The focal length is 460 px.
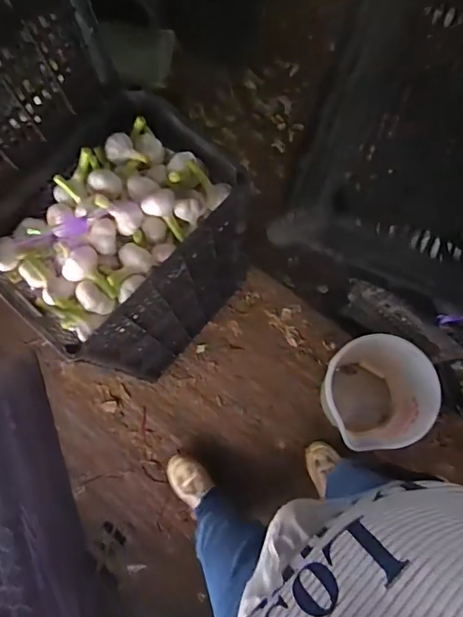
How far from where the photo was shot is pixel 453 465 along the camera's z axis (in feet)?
4.174

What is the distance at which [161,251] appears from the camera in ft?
2.742

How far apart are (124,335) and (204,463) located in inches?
25.35

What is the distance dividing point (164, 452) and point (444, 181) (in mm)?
1022

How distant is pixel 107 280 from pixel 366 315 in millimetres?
802

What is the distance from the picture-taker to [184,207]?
831 millimetres

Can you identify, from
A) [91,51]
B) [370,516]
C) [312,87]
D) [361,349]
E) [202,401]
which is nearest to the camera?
[370,516]

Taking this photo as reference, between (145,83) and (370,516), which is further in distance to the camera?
(145,83)

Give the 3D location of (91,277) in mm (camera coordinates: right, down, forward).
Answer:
(-239, -53, 793)

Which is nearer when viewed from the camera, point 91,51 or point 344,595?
point 344,595

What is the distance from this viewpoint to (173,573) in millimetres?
1247

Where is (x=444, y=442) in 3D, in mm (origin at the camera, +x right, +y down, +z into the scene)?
(586, 368, 1280)

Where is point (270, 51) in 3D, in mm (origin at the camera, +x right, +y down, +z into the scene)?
(152, -1008, 1825)

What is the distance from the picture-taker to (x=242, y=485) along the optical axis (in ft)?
4.425

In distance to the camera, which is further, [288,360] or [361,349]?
[288,360]

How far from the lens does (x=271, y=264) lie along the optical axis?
5.521ft

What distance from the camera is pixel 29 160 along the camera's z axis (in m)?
0.828

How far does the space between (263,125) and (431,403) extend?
116.3cm

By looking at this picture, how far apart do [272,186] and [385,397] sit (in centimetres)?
88.8

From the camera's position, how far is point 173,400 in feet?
4.585

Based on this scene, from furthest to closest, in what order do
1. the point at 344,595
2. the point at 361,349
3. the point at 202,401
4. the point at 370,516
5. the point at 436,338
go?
the point at 202,401 > the point at 361,349 > the point at 436,338 > the point at 370,516 > the point at 344,595

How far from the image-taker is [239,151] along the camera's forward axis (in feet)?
5.915

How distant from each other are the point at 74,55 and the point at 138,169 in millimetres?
209
